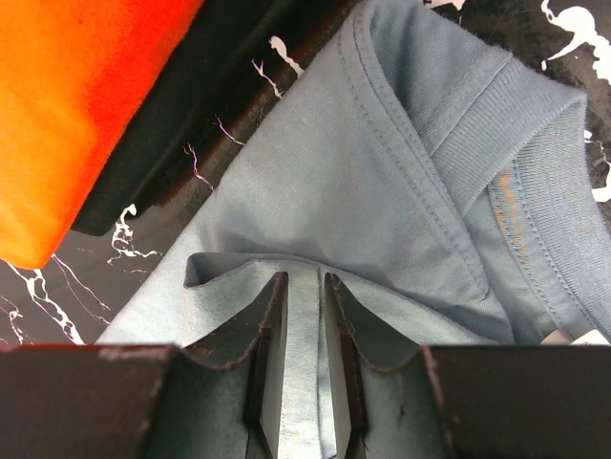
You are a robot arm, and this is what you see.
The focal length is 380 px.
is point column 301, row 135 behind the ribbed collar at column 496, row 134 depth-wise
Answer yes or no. yes
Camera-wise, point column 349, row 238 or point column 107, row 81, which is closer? point column 107, row 81
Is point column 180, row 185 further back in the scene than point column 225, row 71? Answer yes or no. yes
